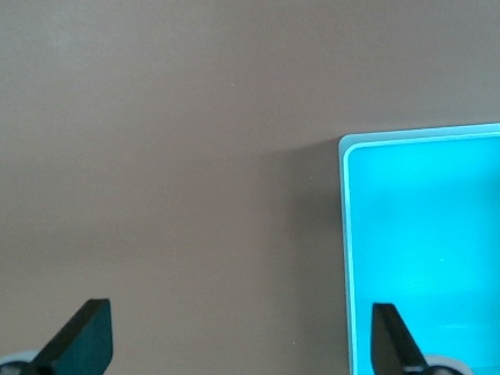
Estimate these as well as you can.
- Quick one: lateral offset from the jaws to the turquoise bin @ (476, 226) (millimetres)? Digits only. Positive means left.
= -246
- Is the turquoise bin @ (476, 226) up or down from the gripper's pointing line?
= down
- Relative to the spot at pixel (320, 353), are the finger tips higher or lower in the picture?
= higher
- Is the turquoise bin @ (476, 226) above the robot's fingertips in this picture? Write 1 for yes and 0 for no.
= 1
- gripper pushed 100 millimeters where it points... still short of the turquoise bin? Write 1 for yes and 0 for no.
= 1
